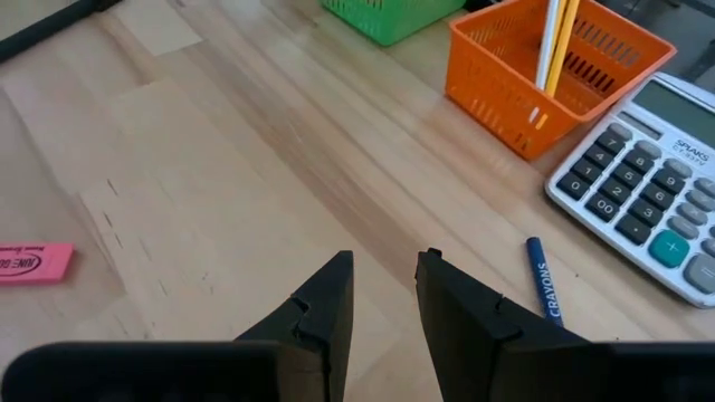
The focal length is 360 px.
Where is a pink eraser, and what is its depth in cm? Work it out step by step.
Location: (34, 261)
Opposite edges: (36, 243), (36, 283)
Size in pixels = 283 - 243 = 40 px
Physical size: about 2.0 cm
Depth = focal length * physical size / size in pixels = 360 * 2.0 / 40 = 18.0 cm
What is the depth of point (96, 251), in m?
0.188
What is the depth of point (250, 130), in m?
0.249
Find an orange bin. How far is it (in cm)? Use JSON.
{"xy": [617, 54], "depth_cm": 30.0}
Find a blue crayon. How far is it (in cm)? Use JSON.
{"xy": [537, 258], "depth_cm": 21.7}
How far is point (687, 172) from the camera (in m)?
0.247
